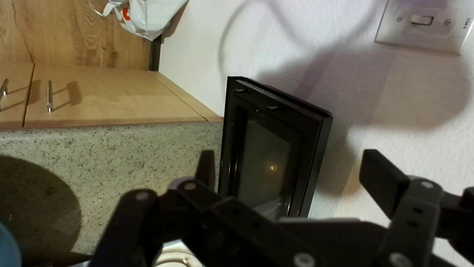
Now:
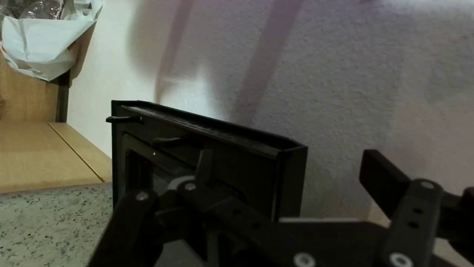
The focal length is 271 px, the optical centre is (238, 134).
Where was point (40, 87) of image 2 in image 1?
[138, 42]
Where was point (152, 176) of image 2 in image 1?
[248, 120]
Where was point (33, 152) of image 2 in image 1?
[156, 96]
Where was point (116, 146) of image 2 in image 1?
[228, 102]
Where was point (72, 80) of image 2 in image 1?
[164, 38]
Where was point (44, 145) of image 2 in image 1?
[158, 91]
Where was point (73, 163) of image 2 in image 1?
[183, 106]
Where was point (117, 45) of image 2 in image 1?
[211, 22]
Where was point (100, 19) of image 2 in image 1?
out of view
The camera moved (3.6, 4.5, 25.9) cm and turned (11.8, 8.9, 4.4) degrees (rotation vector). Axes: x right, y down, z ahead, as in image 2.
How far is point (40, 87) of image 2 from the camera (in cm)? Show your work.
Match in image 1: (138, 42)
Lens distortion: small
Corrected for the turn = (138, 42) rotated by (-11.8, -8.9, -4.4) degrees = (88, 106)
Parallax in x = 88 - 40 = 48 px
Pixels from centre = 88 - 238 = -150 px
Depth = (focal length * move right - pixels from centre * move ahead) / parallax = (271 * 3.6 - (-150) * 25.9) / 48 = (975.6 - (-3885)) / 48 = 4860.6 / 48 = 101.3 cm
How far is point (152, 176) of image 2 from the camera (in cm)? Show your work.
Match in image 1: (248, 120)
Lens distortion: small
Corrected for the turn = (248, 120) rotated by (-11.8, -8.9, -4.4) degrees = (207, 177)
Parallax in x = 207 - 152 = 55 px
Pixels from centre = 207 - 238 = -31 px
Depth = (focal length * move right - pixels from centre * move ahead) / parallax = (271 * 3.6 - (-31) * 25.9) / 55 = (975.6 - (-802.9)) / 55 = 1778.5 / 55 = 32.3 cm
